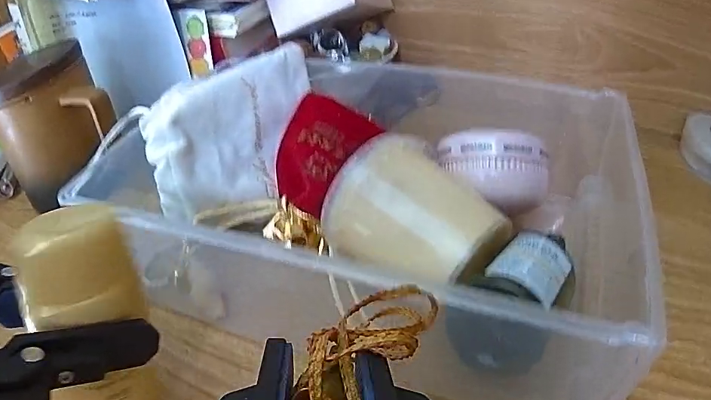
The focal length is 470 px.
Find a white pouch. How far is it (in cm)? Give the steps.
Pixel: (221, 132)
Edge pixels: (212, 74), (258, 203)
Size in pixels = sqrt((258 - 212)**2 + (203 - 74)**2) = 137 px
True size ~ 7.7 cm
Depth = focal length * true size / size in pixels = 470 * 7.7 / 137 = 26.4 cm
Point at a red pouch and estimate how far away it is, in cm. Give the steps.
Pixel: (326, 140)
Edge pixels: (280, 196), (349, 107)
Size in pixels = sqrt((349 - 280)**2 + (196 - 107)**2) = 113 px
True size ~ 6.4 cm
Depth = focal length * true size / size in pixels = 470 * 6.4 / 113 = 26.6 cm
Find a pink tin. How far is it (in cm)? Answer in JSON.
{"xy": [492, 162], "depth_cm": 20.6}
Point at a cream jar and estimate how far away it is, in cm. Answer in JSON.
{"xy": [409, 207], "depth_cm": 18.8}
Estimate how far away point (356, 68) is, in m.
0.264
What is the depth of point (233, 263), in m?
0.172
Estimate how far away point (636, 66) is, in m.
0.285
